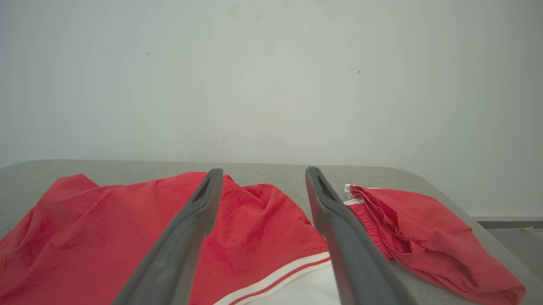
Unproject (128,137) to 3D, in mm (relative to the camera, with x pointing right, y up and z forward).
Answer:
(-459, 97, 656)

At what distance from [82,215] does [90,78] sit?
0.55 meters

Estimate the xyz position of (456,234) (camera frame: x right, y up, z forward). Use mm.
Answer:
(243, -88, 264)

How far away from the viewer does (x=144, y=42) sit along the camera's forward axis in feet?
1.78

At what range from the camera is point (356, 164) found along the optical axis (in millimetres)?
671

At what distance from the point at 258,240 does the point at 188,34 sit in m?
0.56

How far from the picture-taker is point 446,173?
67.7cm

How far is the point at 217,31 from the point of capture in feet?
1.73

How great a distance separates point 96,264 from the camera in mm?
216

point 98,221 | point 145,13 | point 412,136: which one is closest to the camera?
point 98,221

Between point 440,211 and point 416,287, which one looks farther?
point 440,211

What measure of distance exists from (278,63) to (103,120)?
0.57 metres

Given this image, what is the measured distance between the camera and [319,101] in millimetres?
594

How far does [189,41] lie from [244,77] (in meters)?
0.17

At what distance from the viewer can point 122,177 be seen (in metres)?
0.41

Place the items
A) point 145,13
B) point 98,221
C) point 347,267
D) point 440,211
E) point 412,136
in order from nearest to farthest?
point 347,267, point 98,221, point 440,211, point 145,13, point 412,136

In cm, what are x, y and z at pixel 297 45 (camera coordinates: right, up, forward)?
(6.7, 31.8, 53.8)

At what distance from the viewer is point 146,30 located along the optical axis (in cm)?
53.1

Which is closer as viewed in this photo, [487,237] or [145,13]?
[487,237]

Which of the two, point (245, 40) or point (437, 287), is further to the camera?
point (245, 40)

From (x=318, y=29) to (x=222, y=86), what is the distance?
29.1cm

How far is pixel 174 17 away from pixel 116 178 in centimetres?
42.6

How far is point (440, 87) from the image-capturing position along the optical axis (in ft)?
1.86
